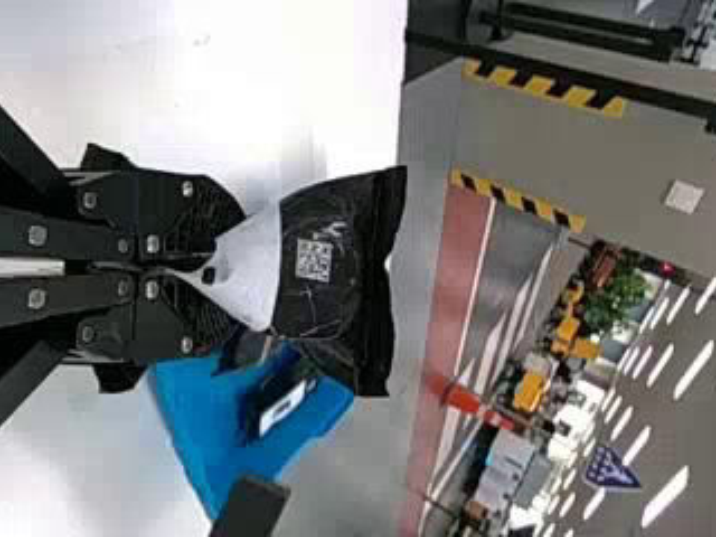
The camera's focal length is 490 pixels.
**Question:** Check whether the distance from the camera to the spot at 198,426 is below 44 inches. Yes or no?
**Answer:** yes

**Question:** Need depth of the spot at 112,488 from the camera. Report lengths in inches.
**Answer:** Maybe 18.0 inches.

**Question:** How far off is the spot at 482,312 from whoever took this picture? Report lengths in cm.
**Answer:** Looks like 486.5 centimetres.

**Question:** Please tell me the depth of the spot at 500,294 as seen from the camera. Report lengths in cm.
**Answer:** It's 526.7 centimetres away.

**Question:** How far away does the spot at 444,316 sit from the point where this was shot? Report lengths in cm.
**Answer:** It's roughly 390.8 centimetres from the lens.

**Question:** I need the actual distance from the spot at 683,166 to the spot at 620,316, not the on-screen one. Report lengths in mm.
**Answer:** Close to 8216 millimetres.

